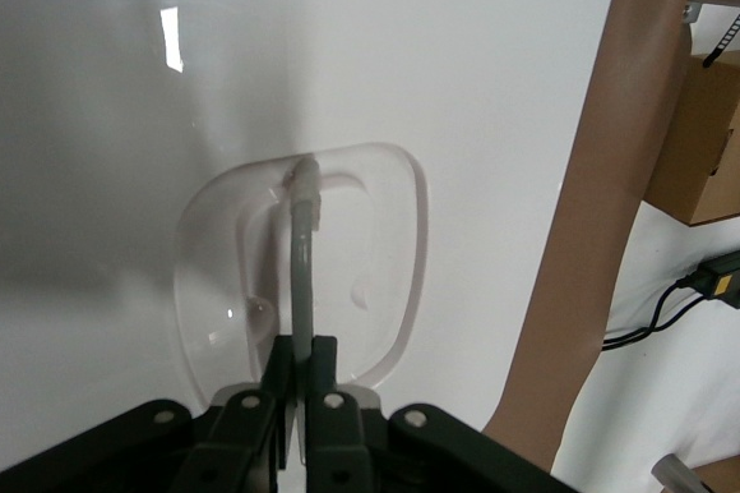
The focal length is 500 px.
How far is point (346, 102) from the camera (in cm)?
19.4
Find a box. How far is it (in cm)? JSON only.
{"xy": [695, 179], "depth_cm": 50.3}
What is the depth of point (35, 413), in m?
0.20
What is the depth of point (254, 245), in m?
0.20
